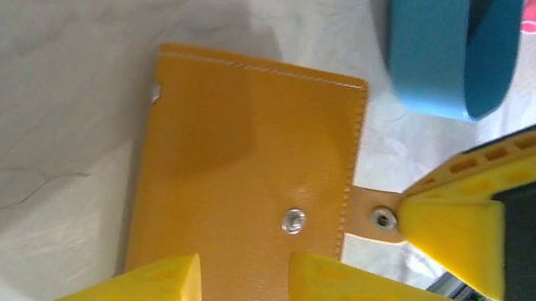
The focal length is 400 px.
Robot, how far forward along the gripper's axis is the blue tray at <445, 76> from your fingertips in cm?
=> 12.6
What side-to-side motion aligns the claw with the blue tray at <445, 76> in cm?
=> right by 10.5
